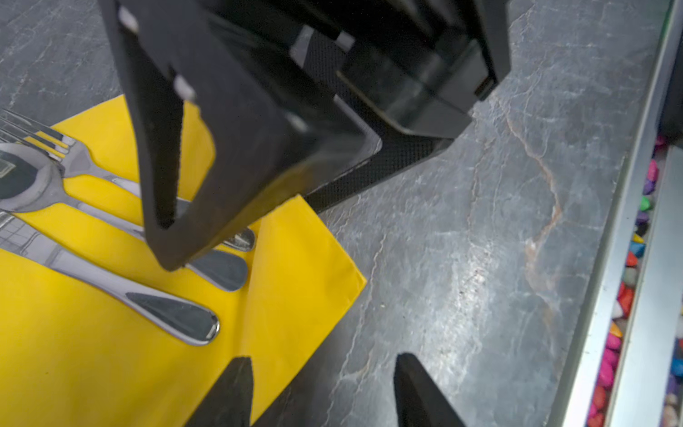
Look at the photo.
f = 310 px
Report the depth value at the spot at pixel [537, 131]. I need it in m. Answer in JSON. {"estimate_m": 0.196}
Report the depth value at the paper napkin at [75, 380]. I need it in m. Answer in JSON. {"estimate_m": 0.140}
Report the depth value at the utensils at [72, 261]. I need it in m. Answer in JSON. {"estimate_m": 0.152}
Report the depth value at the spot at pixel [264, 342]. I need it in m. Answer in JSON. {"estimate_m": 0.149}
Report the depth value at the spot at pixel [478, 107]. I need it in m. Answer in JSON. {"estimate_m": 0.198}
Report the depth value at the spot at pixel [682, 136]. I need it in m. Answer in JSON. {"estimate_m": 0.196}
